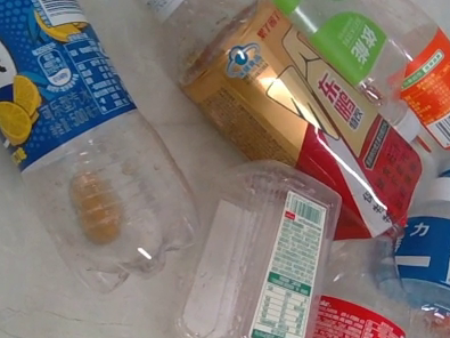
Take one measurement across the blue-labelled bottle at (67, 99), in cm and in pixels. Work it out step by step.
True size ≈ 5.3 cm
Opposite edges: (2, 139), (115, 71)
Apparent size = √((115 − 2)² + (139 − 71)²) = 132 px
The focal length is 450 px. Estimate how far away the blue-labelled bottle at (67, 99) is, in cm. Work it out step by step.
Depth = focal length × true size ÷ apparent size = 450 × 5.3 ÷ 132 = 18.1 cm
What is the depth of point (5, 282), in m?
0.202
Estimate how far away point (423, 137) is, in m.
0.334
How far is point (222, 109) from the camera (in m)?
0.231
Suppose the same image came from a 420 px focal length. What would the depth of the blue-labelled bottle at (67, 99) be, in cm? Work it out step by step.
Depth = focal length × true size ÷ apparent size = 420 × 5.3 ÷ 132 = 16.9 cm
